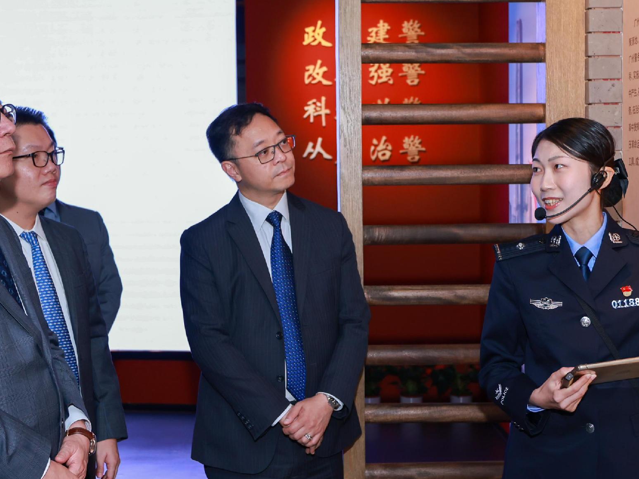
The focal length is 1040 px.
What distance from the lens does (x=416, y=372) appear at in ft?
26.5

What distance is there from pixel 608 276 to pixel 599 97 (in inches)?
41.1

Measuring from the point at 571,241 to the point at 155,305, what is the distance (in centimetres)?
548

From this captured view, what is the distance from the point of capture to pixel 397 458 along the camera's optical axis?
688 cm

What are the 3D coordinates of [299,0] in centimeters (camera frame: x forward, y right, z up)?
(795, -15, 183)

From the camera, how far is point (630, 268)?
108 inches

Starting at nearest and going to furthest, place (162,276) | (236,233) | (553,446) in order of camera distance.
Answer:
(553,446) < (236,233) < (162,276)

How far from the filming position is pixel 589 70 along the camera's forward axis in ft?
11.8

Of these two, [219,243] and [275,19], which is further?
[275,19]

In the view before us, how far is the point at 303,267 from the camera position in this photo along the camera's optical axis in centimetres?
327

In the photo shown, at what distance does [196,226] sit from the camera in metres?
3.38

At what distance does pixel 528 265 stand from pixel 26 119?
1852mm

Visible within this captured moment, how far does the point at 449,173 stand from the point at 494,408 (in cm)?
83

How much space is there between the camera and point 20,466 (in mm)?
2260

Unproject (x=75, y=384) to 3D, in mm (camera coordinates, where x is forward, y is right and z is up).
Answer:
(2669, -621, -371)

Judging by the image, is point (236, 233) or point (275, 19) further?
point (275, 19)

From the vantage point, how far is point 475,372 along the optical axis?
26.0 ft

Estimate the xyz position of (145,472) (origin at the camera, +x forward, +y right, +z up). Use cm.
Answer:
(669, -111, -149)

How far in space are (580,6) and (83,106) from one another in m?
5.05

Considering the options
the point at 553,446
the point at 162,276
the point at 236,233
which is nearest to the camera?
the point at 553,446

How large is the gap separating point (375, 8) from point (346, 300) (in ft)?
17.5

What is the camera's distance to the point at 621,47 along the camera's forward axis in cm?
357
